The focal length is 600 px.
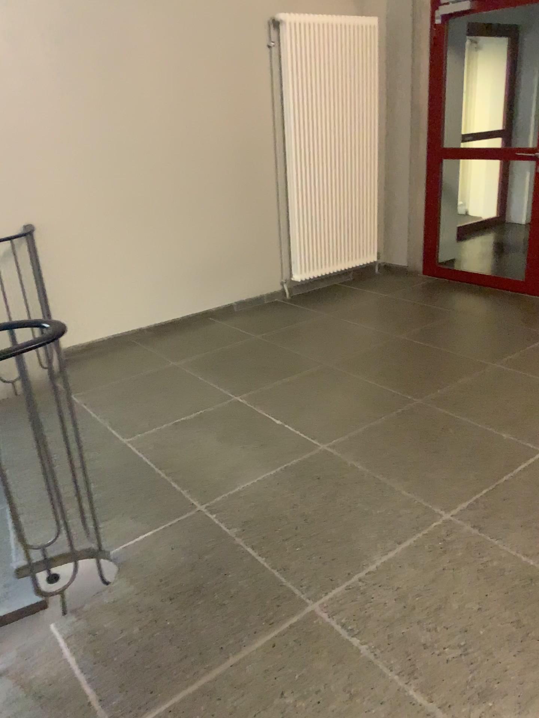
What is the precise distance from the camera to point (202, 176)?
442 cm

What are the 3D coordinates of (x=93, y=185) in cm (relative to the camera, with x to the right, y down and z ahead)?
(-116, -110, 394)

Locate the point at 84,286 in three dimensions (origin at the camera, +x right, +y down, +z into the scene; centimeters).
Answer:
(-126, -45, 407)

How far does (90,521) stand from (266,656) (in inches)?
35.5

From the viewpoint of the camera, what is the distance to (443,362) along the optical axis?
3598 mm

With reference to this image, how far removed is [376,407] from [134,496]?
4.33 ft

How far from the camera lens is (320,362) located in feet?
12.2

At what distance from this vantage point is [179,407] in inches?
129

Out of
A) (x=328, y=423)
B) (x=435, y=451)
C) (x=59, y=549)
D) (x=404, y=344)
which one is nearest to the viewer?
(x=59, y=549)

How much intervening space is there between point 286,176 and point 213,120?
757 millimetres

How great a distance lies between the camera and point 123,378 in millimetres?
3682

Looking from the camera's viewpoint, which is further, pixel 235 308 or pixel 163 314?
pixel 235 308

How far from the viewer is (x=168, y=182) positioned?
426 centimetres

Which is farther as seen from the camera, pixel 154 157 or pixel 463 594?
pixel 154 157

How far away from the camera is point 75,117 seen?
12.3ft

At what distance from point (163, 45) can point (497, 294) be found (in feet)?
10.2

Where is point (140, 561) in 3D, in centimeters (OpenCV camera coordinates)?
(-46, 75, 213)

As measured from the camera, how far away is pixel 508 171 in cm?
473

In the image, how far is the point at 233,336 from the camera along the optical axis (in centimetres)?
428

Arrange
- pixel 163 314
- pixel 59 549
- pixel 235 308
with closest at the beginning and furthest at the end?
pixel 59 549, pixel 163 314, pixel 235 308

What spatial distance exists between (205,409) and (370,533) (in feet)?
4.27

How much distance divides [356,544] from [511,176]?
3668 mm

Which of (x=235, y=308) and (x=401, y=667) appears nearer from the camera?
(x=401, y=667)
